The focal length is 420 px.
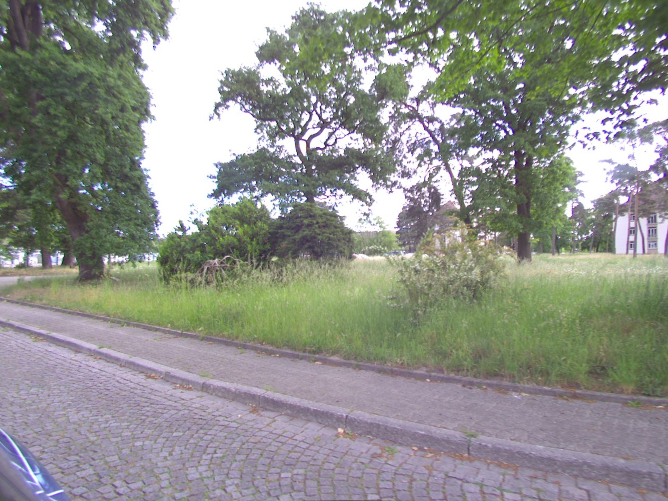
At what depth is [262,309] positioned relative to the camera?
818cm

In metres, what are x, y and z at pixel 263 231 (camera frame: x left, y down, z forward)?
(2.82, -0.77, 16.95)

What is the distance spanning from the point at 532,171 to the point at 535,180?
1289 mm

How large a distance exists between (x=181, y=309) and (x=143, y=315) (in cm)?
96

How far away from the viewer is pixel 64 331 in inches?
338

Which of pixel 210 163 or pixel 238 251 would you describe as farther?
pixel 210 163

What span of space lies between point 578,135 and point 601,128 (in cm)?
31

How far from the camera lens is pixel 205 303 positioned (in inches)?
339

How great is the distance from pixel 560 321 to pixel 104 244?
18.1 meters

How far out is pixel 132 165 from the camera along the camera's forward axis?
60.7 ft

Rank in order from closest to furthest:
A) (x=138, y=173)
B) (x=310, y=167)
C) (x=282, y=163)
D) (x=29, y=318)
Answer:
1. (x=29, y=318)
2. (x=138, y=173)
3. (x=282, y=163)
4. (x=310, y=167)

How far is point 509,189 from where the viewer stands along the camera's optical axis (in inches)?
1255

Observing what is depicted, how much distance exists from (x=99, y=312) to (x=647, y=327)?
11.1m

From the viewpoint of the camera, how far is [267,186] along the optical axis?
1901cm

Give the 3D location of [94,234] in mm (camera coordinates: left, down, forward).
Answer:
(10415, -686, 18616)

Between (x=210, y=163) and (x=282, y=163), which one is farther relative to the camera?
(x=210, y=163)

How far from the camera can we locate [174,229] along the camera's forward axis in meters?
18.3

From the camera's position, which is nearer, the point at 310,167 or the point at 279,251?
the point at 279,251

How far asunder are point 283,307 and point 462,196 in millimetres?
31204

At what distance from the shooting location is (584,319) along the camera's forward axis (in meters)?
6.69

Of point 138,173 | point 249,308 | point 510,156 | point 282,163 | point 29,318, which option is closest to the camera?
point 249,308

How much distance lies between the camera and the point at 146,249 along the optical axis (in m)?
20.6

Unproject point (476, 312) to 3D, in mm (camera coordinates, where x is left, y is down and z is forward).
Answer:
(-2422, 1021, 6970)
